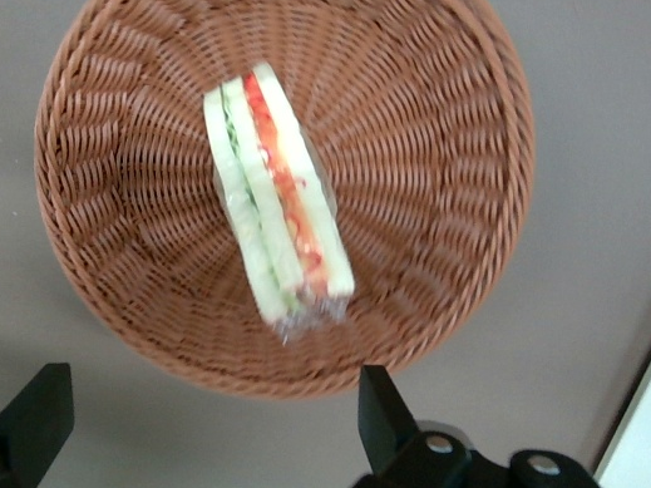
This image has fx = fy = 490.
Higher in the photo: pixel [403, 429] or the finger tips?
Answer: the finger tips
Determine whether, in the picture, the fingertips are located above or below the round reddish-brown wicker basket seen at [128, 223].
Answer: below
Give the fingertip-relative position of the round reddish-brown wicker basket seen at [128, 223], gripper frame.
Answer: 3.0 inches left, 0.7 inches up and 7.1 inches forward
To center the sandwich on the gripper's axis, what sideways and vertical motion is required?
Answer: 0.9 inches right and 1.7 inches up
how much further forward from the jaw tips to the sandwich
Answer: 3.5 inches
